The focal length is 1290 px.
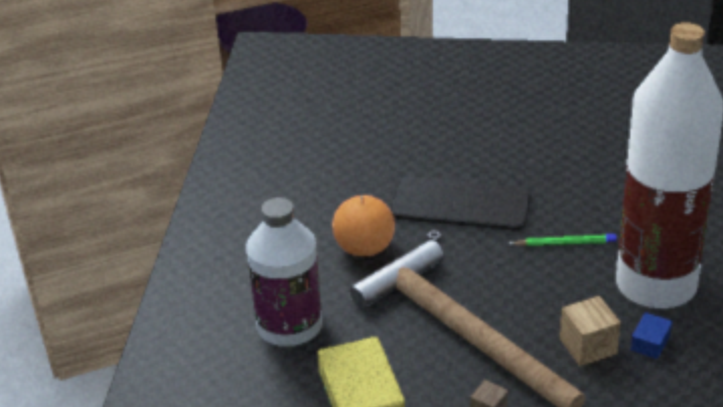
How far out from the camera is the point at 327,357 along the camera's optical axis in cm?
126.1

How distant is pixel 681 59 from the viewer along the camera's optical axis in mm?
1188

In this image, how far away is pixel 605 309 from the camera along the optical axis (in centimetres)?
128.3

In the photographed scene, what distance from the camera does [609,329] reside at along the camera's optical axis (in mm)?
1267

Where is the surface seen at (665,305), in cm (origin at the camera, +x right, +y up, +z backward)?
(32.0, -10.8, -133.9)

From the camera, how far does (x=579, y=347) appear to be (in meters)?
1.27

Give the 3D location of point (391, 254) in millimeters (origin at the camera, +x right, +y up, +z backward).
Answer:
(34, -57, -1433)

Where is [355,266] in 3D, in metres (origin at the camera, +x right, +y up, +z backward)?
(-0.006, -0.069, -1.420)

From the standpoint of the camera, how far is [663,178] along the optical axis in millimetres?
1241

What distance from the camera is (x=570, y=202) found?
1491 millimetres

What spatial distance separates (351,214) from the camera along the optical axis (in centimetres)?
139.8

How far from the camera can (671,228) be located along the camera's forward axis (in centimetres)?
127.6
